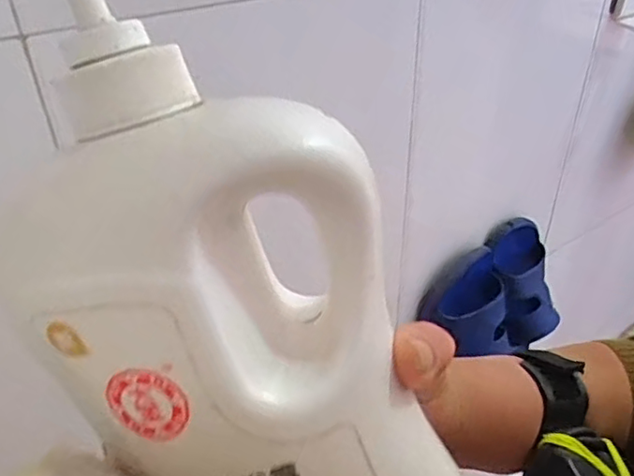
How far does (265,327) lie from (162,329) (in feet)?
0.121

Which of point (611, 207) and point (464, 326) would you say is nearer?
point (464, 326)

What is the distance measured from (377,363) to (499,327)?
58.0 cm

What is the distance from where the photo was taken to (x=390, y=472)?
198 millimetres

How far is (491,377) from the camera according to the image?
12.18 inches

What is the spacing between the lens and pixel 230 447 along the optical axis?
180mm

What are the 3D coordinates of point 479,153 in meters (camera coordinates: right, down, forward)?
(0.342, -0.175, 1.247)

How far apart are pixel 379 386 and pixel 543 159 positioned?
116.9 cm

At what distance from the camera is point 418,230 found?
4.636 feet

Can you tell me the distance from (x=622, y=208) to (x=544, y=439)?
3.834 feet

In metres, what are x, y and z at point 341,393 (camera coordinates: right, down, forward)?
(0.008, 0.047, 0.185)

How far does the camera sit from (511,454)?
0.320 metres

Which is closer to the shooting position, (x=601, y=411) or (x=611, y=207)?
(x=601, y=411)

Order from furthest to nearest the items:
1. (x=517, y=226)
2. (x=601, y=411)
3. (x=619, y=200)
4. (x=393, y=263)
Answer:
(x=619, y=200) → (x=517, y=226) → (x=393, y=263) → (x=601, y=411)

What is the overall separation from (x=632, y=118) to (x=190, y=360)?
2.827 ft

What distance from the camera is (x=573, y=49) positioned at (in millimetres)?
934

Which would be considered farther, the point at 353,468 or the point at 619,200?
the point at 619,200

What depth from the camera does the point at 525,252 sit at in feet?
2.652

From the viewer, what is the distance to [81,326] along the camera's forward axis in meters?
0.172

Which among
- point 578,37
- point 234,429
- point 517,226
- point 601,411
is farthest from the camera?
point 578,37

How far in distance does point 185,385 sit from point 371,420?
0.058 metres

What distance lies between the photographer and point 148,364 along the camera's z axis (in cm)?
17.3

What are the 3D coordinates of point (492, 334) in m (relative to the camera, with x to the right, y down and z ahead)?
(0.217, 0.120, 0.730)
